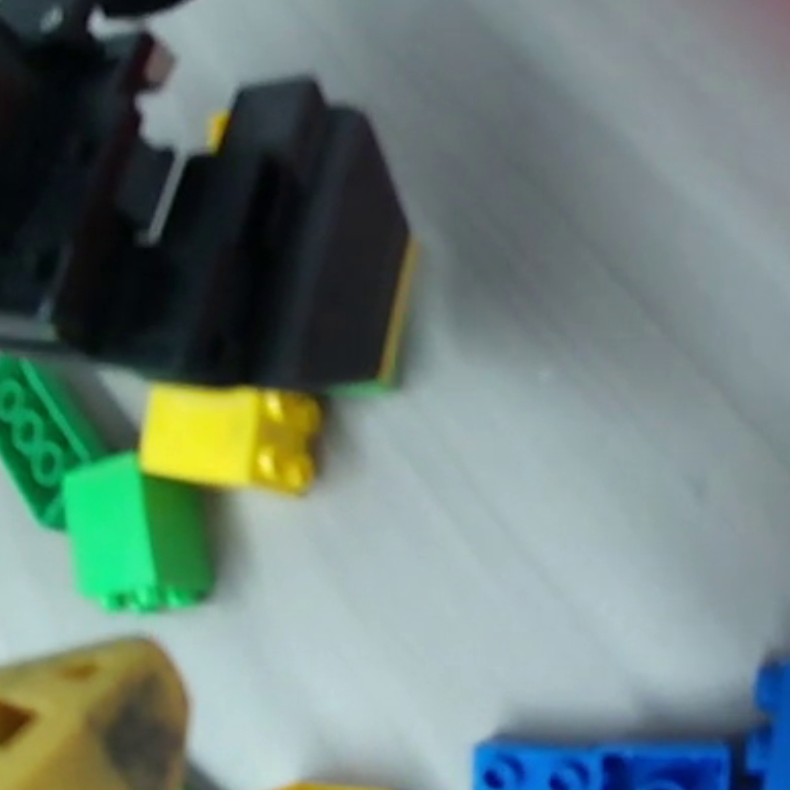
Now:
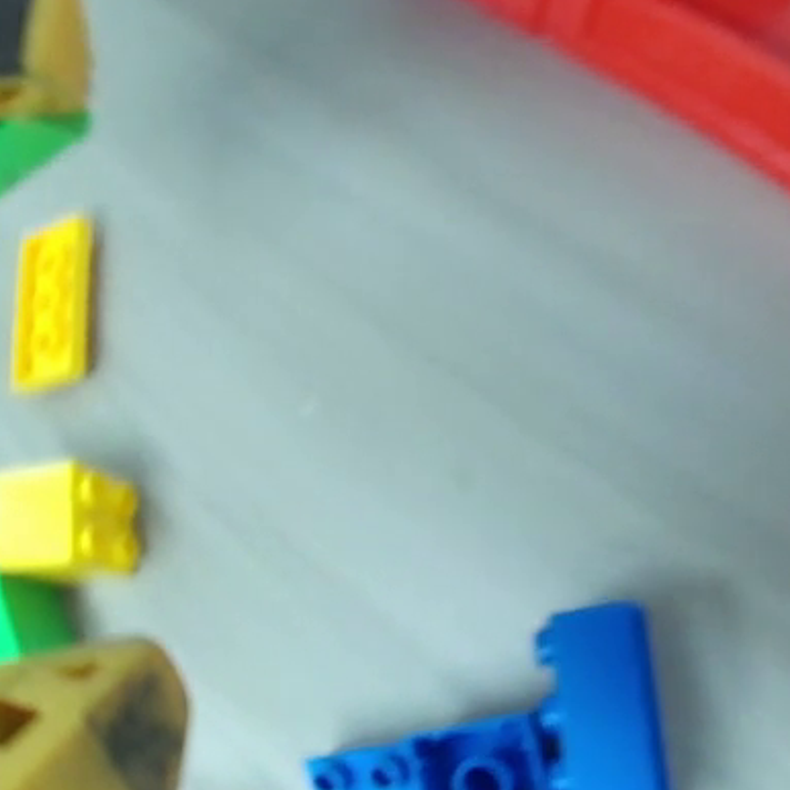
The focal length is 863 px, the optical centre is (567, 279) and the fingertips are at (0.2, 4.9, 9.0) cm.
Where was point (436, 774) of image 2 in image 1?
out of view
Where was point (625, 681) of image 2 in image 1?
out of view
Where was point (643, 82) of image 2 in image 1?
out of view
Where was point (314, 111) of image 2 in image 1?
[597, 46]
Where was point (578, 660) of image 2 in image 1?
out of view
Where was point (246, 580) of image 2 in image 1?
[436, 536]
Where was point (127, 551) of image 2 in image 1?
[302, 475]
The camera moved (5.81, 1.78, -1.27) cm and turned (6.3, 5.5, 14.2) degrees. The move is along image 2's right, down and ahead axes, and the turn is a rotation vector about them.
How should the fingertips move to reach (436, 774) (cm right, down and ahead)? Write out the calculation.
Match in image 1: out of view, so can't triangulate
Depth by eye ~ 17.9 cm
Right of the camera ~ -3.2 cm
Down from the camera ~ 11.9 cm
From the fingertips = (right, down, depth) - fingertips = (-3.2, 11.9, 17.9) - (0.2, 4.9, 9.0) = (-3.4, 7.0, 8.9) cm
If I closed now, would that point be between the fingertips? no
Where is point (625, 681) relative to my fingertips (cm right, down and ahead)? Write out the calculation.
Match in image 1: out of view, so can't triangulate
Depth by eye ~ 17.1 cm
Right of the camera ~ 1.3 cm
Down from the camera ~ 8.7 cm
From the fingertips = (right, down, depth) - fingertips = (1.3, 8.7, 17.1) - (0.2, 4.9, 9.0) = (1.1, 3.8, 8.1) cm
If I closed now, would that point be between the fingertips? no
